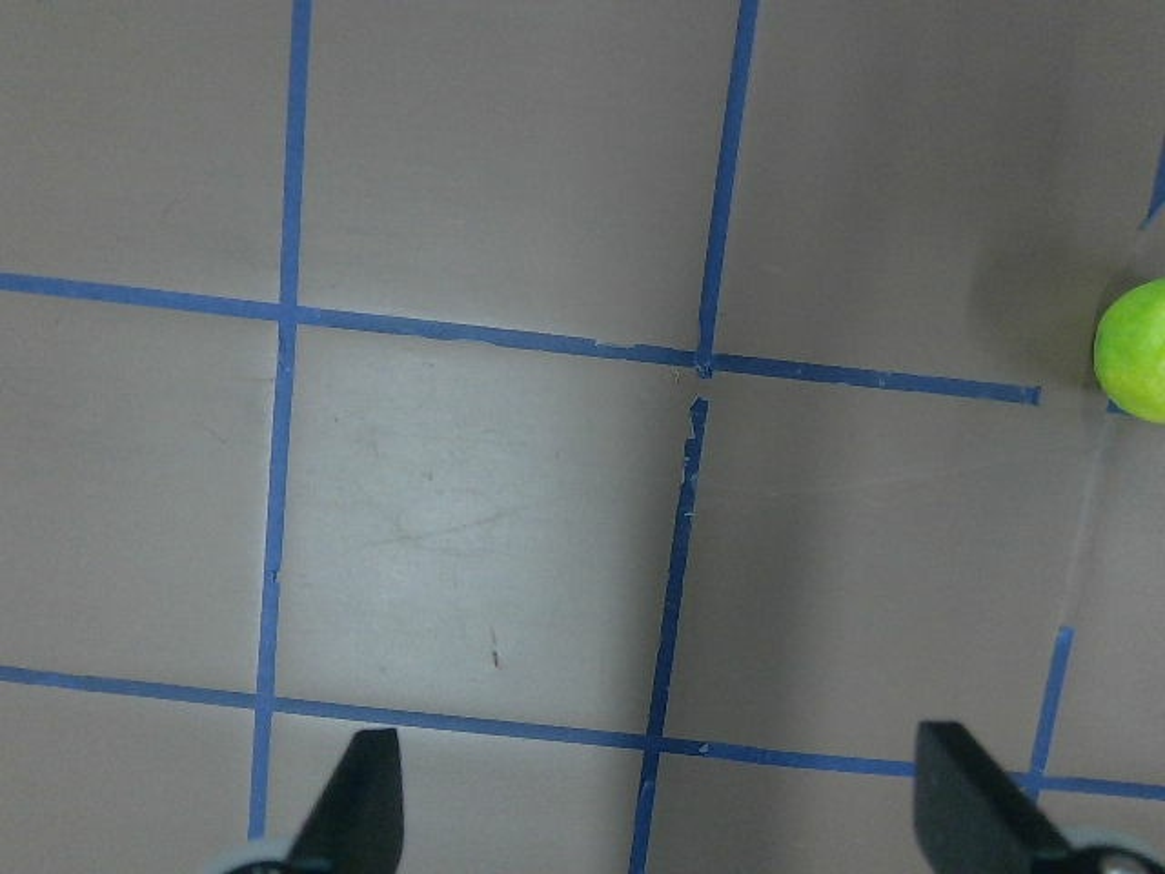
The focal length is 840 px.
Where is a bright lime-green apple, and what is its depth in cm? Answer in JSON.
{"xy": [1131, 335], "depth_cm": 43.9}
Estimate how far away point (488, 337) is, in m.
0.48
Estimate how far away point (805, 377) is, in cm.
48.7
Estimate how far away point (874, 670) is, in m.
0.52
